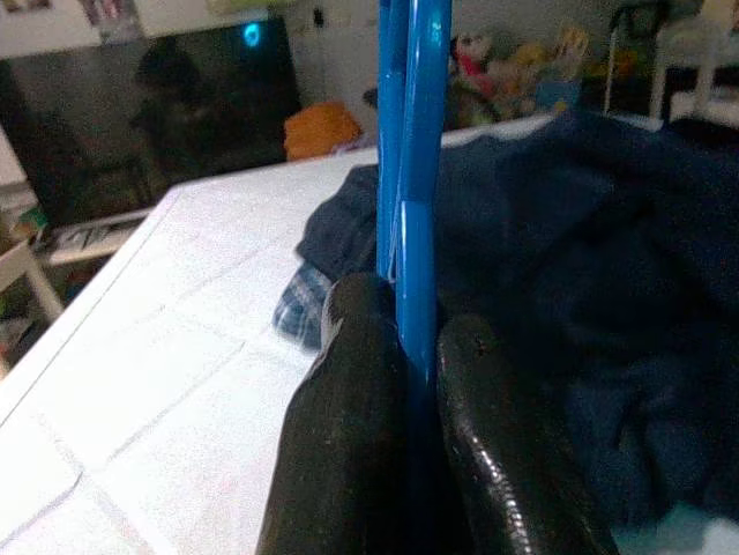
How far off is the point at (231, 517) from whoever took this picture? Give it in m. A rough figure will do.
=> 0.20 m.
Which object has the greater depth, the point at (67, 328) or the point at (704, 330)?
=> The point at (67, 328).
How far back from the lens is the point at (333, 316)? Give it in m. A rough figure will do.
=> 0.08 m.
Of the two, the point at (644, 473) and the point at (565, 264), which is closest to the camera?
=> The point at (644, 473).
What distance is there between the point at (333, 316) and the point at (67, 328)? Give it in m. A rough figure will do.
=> 0.39 m.
